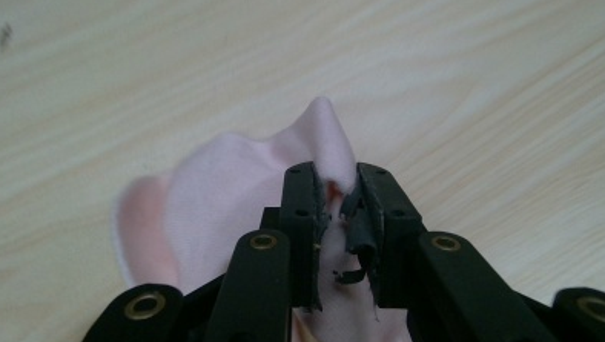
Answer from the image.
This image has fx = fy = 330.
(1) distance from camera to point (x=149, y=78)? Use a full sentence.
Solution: From where the picture was taken, point (x=149, y=78) is about 15.3 centimetres away.
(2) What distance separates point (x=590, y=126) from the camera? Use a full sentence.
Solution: From where the picture was taken, point (x=590, y=126) is about 12.7 centimetres away.
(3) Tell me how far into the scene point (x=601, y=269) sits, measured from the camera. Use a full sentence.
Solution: In this image, the depth of point (x=601, y=269) is roughly 11.2 centimetres.
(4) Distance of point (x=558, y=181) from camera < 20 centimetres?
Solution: yep
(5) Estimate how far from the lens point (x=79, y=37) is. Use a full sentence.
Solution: The scene depth at point (x=79, y=37) is 16.4 centimetres.
